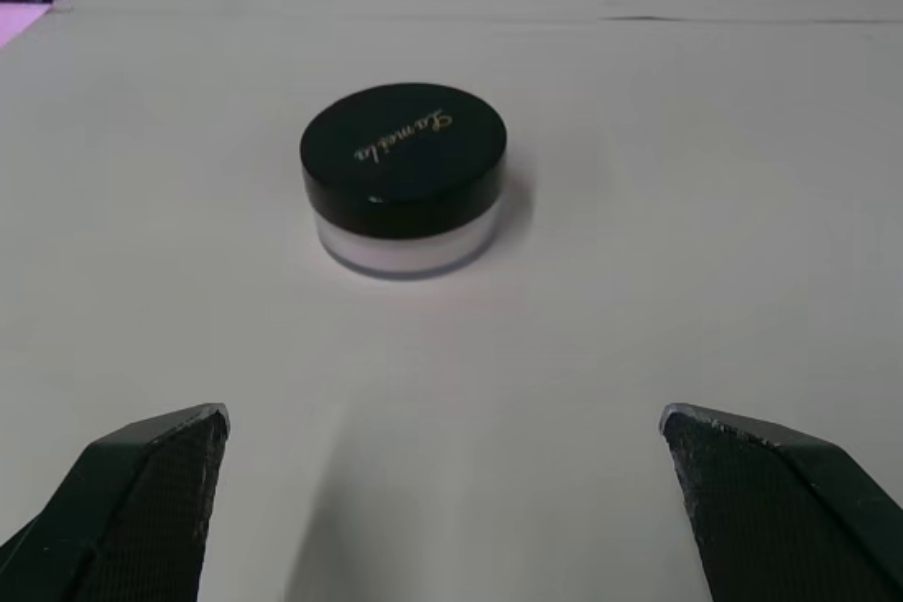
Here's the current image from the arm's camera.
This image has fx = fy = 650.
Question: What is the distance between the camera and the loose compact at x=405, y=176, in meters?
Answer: The depth is 0.160 m.

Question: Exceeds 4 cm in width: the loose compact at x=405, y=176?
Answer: yep

